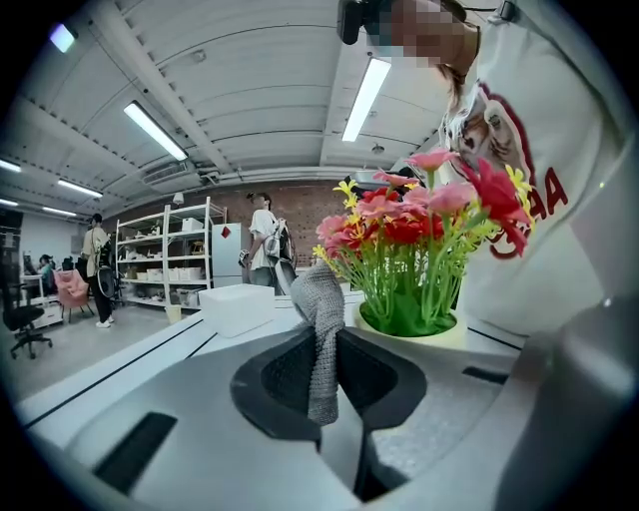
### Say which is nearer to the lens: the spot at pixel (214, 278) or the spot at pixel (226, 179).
spot at pixel (214, 278)

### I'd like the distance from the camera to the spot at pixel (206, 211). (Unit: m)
2.16

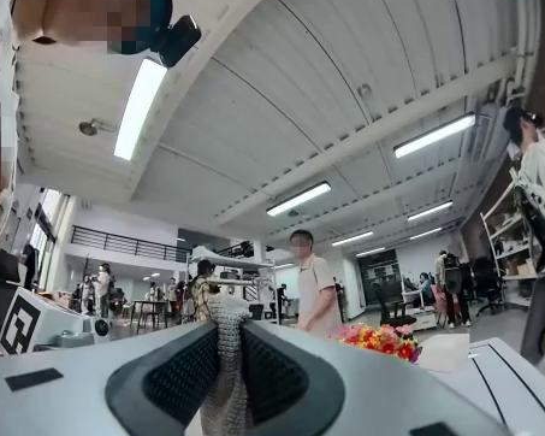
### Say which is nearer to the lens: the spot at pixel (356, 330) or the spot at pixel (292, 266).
spot at pixel (356, 330)

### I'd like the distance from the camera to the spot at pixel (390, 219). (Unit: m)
5.26

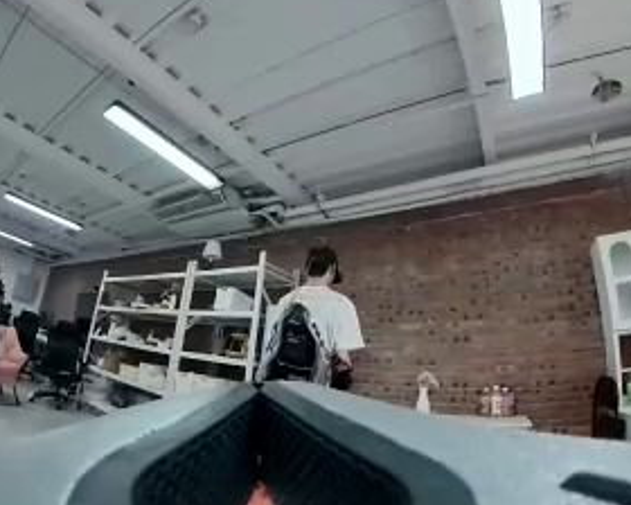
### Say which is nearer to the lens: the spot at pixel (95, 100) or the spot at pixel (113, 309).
spot at pixel (95, 100)

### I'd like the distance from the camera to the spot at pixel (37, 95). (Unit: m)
2.32

